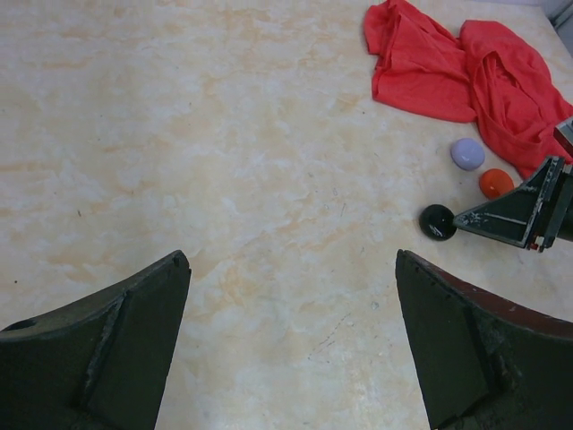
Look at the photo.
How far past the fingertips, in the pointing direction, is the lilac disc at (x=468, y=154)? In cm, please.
31.1 centimetres
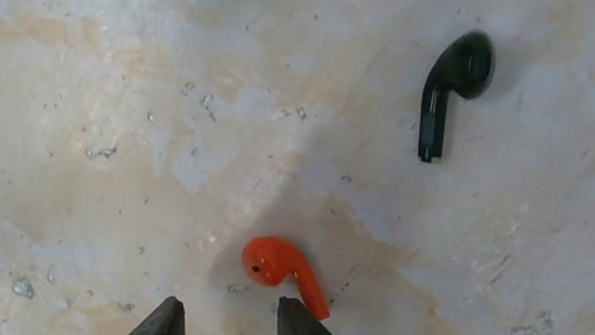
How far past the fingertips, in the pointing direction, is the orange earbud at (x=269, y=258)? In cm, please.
1.1 centimetres
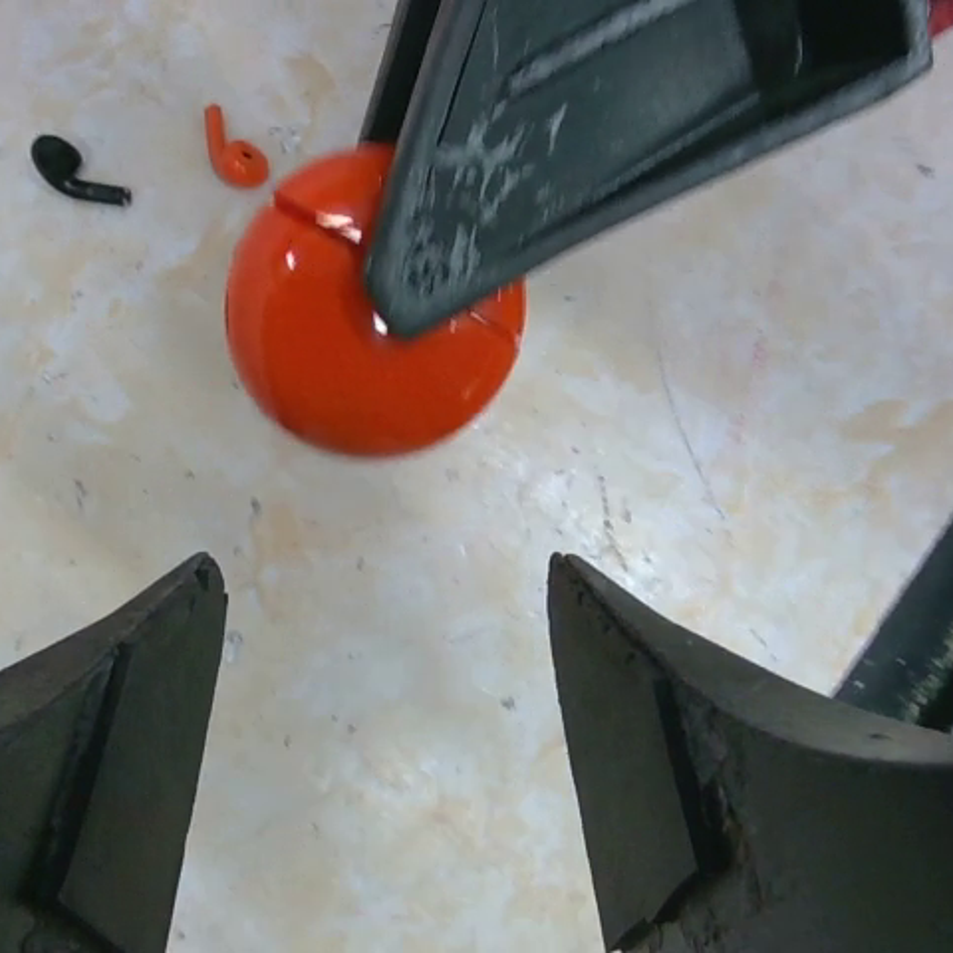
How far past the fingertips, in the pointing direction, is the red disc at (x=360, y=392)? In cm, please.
0.5 centimetres
